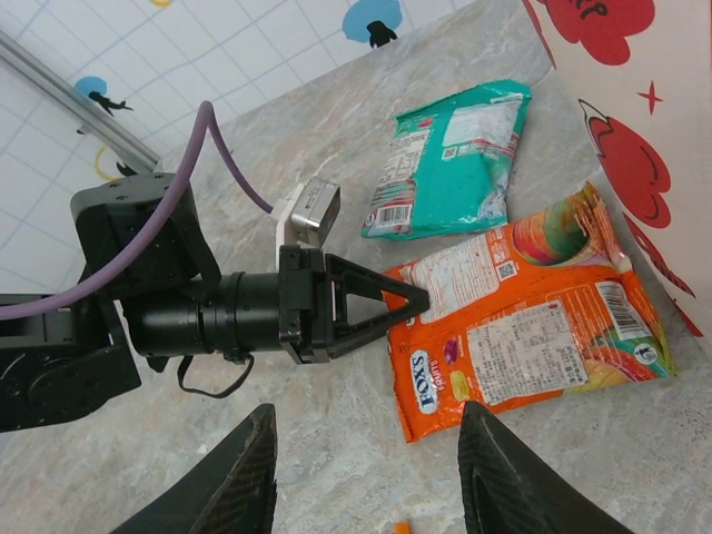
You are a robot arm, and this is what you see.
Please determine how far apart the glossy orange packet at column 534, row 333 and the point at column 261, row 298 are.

They're about 16.9 cm apart.

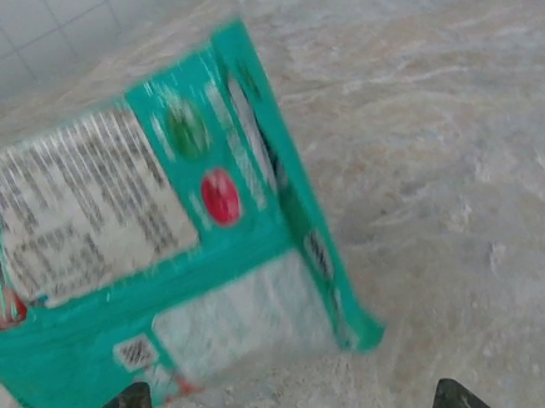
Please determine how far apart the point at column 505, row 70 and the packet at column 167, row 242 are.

They're about 38.0 cm apart.

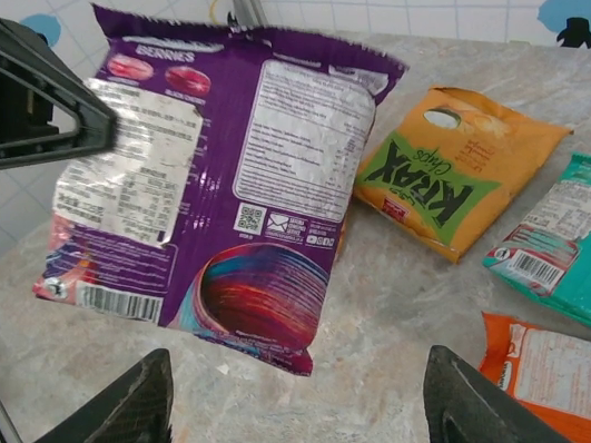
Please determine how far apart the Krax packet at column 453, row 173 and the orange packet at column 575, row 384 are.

They're about 21.0 cm apart.

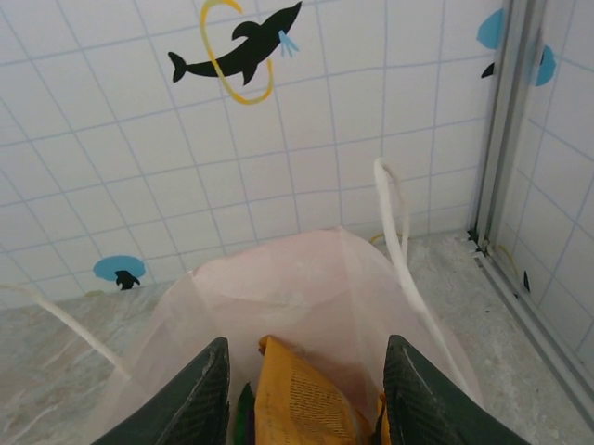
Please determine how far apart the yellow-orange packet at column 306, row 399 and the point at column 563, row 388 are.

They're about 31.5 cm apart.

